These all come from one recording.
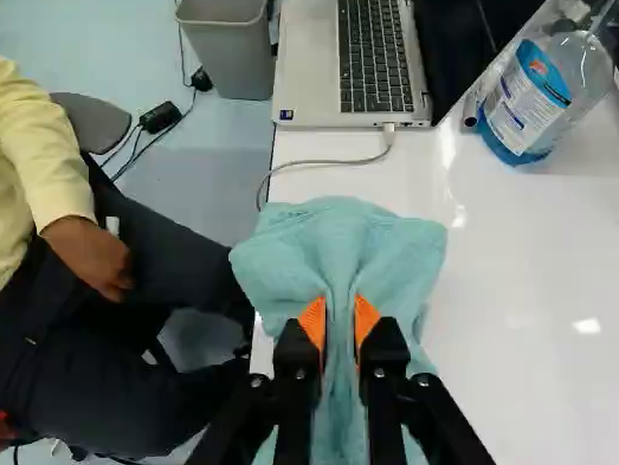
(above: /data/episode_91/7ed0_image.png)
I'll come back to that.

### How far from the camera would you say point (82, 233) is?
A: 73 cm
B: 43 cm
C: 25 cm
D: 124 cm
B

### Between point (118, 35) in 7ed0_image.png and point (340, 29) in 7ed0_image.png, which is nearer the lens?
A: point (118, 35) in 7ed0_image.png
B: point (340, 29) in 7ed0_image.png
B

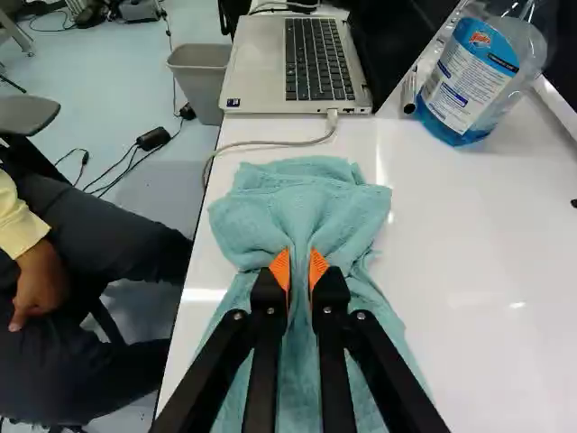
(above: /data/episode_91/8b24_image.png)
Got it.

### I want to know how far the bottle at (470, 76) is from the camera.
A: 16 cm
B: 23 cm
B

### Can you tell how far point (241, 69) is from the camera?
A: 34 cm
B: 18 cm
A

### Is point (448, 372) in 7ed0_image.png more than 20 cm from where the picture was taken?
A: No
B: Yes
B

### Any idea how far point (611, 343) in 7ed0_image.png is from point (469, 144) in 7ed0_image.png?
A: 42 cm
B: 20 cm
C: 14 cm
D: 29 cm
D

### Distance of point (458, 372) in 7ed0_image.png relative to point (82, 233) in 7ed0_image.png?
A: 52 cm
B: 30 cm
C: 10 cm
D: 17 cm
A

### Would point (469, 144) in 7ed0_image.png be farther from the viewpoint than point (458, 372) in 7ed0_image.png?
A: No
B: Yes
B

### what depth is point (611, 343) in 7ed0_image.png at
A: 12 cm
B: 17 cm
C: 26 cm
C

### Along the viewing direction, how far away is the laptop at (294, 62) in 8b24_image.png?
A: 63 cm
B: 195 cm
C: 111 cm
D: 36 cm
D

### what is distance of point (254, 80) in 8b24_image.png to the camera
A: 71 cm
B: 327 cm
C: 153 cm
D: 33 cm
D

